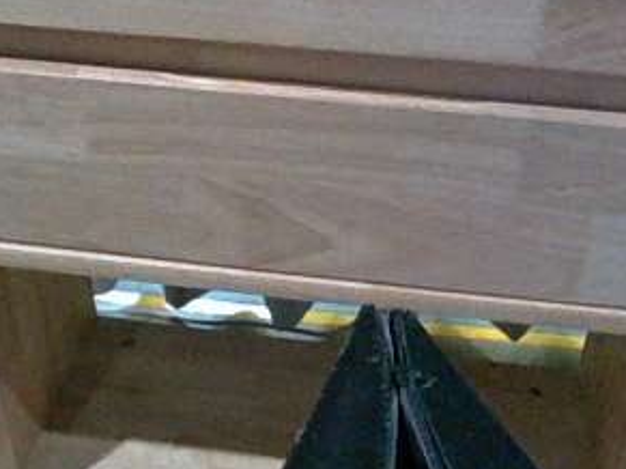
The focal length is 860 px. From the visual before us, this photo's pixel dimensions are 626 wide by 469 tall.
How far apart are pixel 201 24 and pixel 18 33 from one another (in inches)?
4.48

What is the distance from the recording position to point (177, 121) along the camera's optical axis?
0.489 metres

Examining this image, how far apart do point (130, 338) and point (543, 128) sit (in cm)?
65.2

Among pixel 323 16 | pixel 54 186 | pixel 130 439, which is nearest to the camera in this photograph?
pixel 323 16

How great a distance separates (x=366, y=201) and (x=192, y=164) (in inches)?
4.12

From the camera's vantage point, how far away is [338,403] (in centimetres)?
8.2

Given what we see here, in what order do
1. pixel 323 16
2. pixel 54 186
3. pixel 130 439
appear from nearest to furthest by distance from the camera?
pixel 323 16 → pixel 54 186 → pixel 130 439

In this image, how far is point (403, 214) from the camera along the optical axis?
506 mm

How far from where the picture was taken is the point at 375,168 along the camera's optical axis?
48.9cm

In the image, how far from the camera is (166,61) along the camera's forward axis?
480 millimetres

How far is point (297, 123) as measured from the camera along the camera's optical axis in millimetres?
477

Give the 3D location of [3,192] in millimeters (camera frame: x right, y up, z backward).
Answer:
(-196, 27, -541)

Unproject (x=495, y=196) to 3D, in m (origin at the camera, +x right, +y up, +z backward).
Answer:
(0.104, 0.022, -0.490)

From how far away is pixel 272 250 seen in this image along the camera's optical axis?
53.7 centimetres

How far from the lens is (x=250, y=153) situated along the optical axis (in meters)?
0.495

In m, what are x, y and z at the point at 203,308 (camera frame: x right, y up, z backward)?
(-0.131, -0.087, -1.034)

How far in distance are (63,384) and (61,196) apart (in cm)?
44.8

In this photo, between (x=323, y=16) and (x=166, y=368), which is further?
(x=166, y=368)

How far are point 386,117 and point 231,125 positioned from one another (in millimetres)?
88

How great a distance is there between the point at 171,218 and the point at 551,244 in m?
0.229

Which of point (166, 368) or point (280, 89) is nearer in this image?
point (280, 89)

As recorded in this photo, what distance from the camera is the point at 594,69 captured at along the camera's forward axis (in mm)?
437
